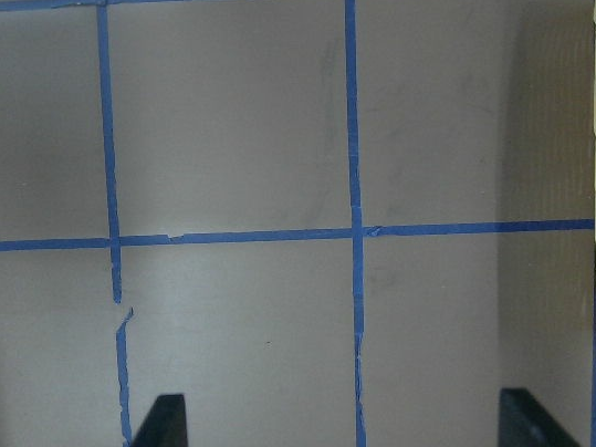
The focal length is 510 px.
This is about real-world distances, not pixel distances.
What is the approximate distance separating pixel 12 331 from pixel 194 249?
20.9 centimetres

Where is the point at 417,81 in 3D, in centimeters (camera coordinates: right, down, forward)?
(11.5, -13.7, 49.4)

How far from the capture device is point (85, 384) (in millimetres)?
532

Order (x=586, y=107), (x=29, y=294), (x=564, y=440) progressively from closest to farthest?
(x=564, y=440), (x=586, y=107), (x=29, y=294)

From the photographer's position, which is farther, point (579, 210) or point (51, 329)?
point (51, 329)

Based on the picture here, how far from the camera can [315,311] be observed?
20.28 inches

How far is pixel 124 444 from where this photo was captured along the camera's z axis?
534 mm

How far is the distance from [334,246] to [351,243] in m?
0.017

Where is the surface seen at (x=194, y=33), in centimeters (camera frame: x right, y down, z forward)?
(-10.2, -18.6, 50.1)

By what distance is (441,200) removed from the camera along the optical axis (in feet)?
1.645

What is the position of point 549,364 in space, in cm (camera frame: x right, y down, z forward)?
(24.8, 14.0, 50.8)

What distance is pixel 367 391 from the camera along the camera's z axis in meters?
0.518

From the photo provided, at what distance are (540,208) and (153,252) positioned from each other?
384 millimetres

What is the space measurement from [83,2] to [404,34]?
31.6 cm

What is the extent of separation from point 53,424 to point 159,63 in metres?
0.387

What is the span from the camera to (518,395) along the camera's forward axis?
140mm

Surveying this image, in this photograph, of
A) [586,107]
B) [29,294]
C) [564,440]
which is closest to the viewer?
[564,440]

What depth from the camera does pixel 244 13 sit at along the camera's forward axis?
1.631 feet

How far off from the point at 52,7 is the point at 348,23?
11.53 inches

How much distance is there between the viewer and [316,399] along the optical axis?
521 mm

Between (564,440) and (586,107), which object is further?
(586,107)

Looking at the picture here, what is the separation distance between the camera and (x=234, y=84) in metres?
0.503
